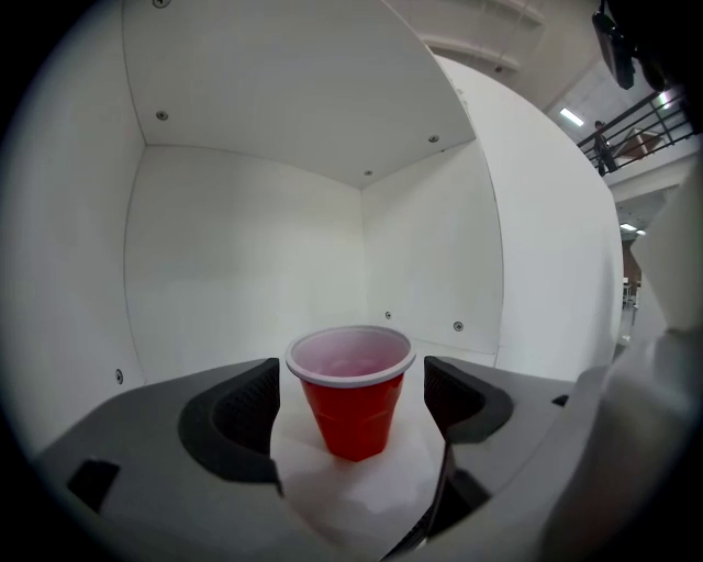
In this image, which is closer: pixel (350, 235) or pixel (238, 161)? pixel (238, 161)
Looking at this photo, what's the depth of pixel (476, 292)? 195 millimetres
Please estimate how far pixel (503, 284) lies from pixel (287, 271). 300 millimetres
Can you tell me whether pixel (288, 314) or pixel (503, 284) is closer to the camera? pixel (503, 284)
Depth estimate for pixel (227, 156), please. 167 millimetres
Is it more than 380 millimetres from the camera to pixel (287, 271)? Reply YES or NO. NO
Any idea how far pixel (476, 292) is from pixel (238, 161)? 378 millimetres
